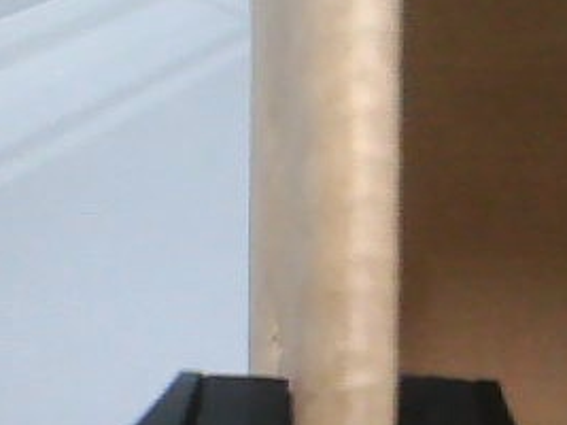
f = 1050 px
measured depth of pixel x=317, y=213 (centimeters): 10
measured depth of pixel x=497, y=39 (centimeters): 35
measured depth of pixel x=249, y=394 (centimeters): 11
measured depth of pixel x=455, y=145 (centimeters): 34
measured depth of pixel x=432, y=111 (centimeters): 34
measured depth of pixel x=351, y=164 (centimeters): 10
